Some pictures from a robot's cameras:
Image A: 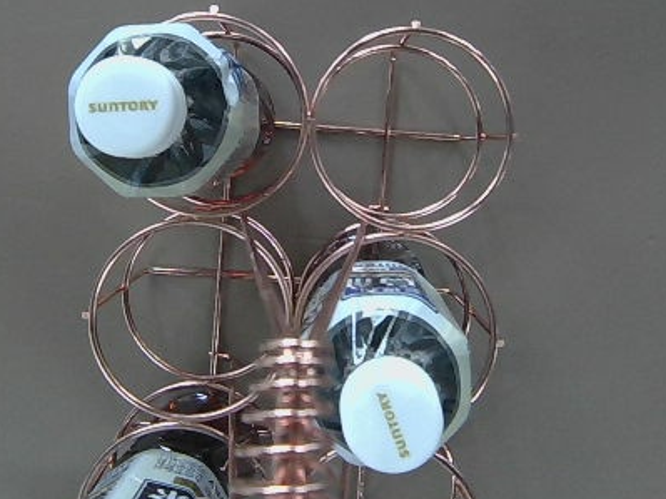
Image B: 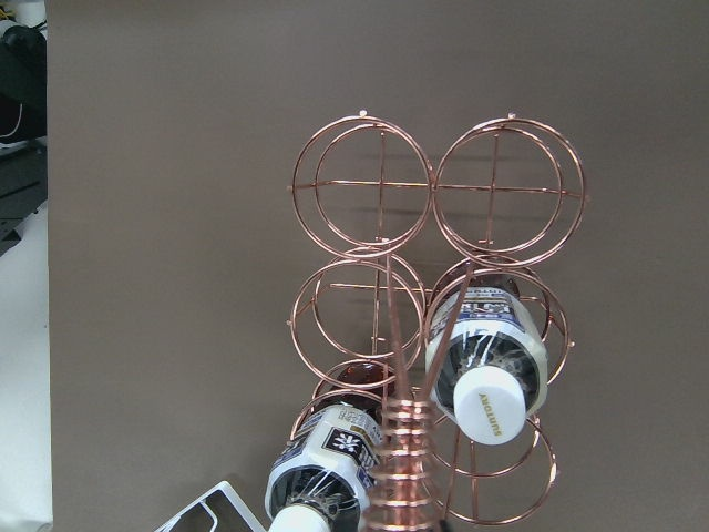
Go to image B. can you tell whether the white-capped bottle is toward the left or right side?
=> Right.
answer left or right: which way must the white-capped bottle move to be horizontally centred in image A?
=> Right.
